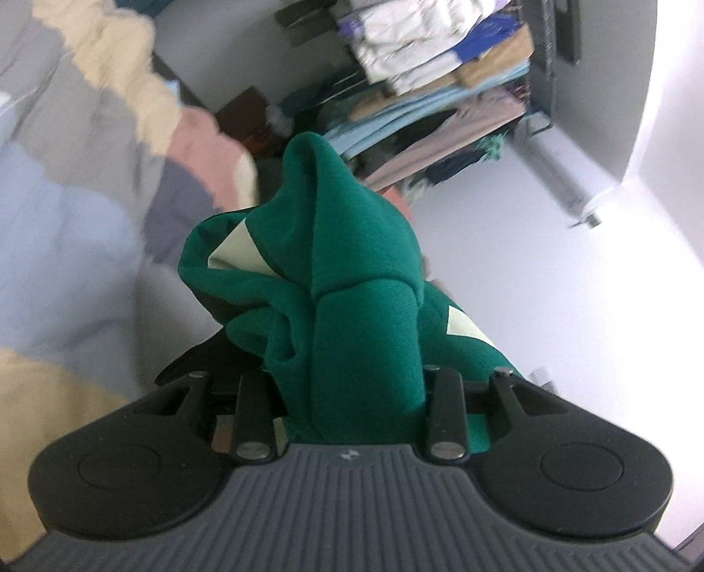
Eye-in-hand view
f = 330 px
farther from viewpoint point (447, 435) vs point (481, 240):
point (481, 240)
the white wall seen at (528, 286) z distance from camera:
6 feet
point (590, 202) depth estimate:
6 feet
